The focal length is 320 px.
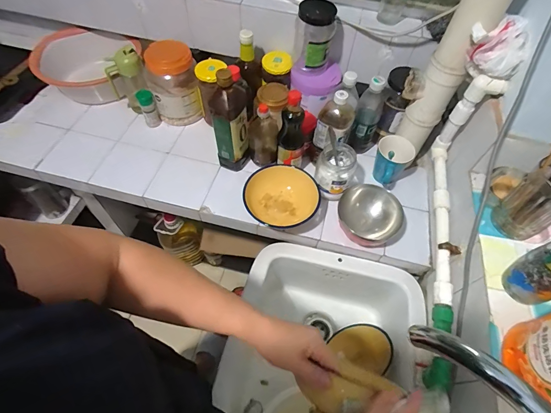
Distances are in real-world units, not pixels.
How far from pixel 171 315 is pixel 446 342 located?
297 mm

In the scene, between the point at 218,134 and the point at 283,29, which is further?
the point at 283,29

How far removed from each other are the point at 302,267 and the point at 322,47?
1.874ft

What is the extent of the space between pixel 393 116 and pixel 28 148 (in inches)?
38.85

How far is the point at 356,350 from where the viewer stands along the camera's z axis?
2.593ft

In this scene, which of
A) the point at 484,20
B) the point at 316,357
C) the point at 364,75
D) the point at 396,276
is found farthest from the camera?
the point at 364,75

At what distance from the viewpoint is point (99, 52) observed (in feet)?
3.248

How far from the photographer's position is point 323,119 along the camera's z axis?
71.8 cm

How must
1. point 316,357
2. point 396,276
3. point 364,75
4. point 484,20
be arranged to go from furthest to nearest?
1. point 364,75
2. point 396,276
3. point 484,20
4. point 316,357

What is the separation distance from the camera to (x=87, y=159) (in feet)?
2.884

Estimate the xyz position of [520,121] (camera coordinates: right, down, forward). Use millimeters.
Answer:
(428, -149, 537)

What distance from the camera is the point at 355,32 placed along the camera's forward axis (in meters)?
0.750

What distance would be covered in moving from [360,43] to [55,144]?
2.844ft

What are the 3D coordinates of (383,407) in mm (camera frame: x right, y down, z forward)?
(123, 229, 364)

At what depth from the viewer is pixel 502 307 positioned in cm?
48.4

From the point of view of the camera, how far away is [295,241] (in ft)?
2.517

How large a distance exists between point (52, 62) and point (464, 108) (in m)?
1.174

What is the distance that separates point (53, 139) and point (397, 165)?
93.5 centimetres

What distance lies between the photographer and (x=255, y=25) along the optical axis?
2.741 ft

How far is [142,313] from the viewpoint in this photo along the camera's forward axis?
0.373 meters

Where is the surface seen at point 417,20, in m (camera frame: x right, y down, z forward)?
(0.347, -0.455, 0.752)

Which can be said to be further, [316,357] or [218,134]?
[218,134]

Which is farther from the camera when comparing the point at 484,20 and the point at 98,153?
the point at 98,153
